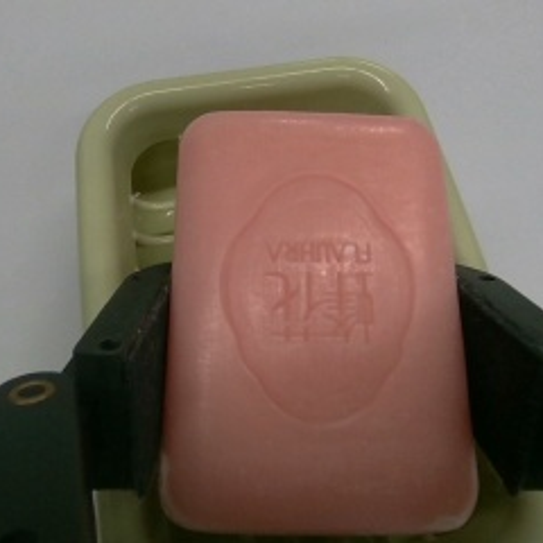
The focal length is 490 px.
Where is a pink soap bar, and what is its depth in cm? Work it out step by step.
Position in the image: (317, 433)
Edge pixels: (170, 323), (458, 323)
Size in pixels = 458 − 170 = 288 px
True size ≈ 4.5 cm
Depth = focal length × true size ÷ size in pixels = 490 × 4.5 ÷ 288 = 7.7 cm
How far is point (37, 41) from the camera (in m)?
0.167
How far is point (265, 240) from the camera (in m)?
0.076
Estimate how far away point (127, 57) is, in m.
0.165
